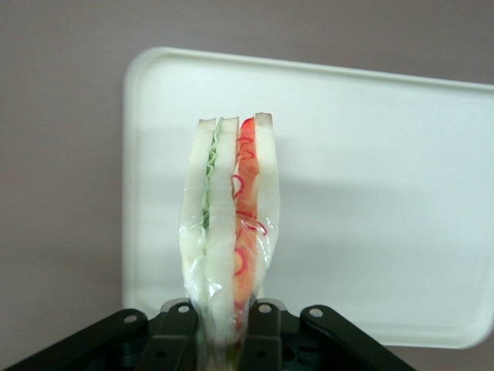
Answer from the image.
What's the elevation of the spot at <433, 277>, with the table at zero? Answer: It's 0.0 cm up.
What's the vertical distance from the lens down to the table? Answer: The camera is at 27.4 cm.
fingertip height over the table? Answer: The tips are 12.5 cm up.
